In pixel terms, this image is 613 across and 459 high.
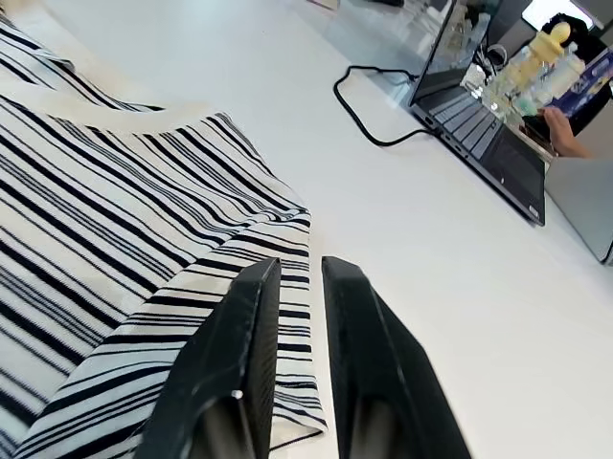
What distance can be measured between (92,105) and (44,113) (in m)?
0.028

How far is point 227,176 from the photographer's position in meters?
0.208

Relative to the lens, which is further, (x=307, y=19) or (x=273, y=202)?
(x=307, y=19)

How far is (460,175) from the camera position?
0.419 meters

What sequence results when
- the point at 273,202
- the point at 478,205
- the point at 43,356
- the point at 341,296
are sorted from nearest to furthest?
1. the point at 341,296
2. the point at 43,356
3. the point at 273,202
4. the point at 478,205

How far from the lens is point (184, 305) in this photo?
5.69 inches

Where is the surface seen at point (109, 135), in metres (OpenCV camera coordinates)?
(-0.121, -0.069, 0.180)

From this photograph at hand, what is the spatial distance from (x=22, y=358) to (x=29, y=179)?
8.8cm

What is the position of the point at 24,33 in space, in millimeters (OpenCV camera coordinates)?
(-195, -149, 194)

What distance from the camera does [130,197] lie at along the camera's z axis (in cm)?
16.3

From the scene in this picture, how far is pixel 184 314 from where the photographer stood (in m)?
0.142

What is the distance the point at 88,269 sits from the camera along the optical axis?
13.4cm

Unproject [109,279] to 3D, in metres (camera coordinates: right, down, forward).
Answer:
(-0.091, 0.015, 0.136)

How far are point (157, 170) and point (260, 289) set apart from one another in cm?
14.7

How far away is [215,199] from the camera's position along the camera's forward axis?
0.191 metres

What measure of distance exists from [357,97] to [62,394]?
43.2cm

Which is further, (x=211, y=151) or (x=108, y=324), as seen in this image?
(x=211, y=151)

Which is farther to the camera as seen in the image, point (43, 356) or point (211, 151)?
point (211, 151)

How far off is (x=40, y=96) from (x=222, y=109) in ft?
0.398

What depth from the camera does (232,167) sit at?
0.215m

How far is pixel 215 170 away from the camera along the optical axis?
8.13 inches

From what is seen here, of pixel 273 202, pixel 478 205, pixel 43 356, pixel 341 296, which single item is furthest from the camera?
pixel 478 205

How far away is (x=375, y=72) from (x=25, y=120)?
501 millimetres
